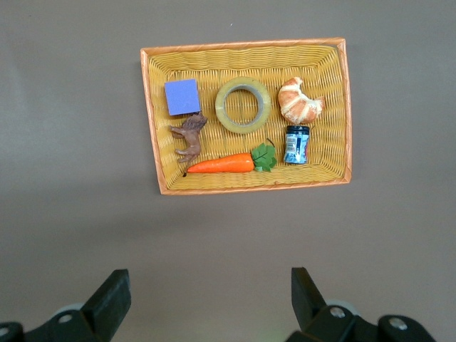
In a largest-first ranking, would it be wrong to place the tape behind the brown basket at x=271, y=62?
No

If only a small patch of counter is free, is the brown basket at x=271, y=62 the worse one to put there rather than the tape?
Yes

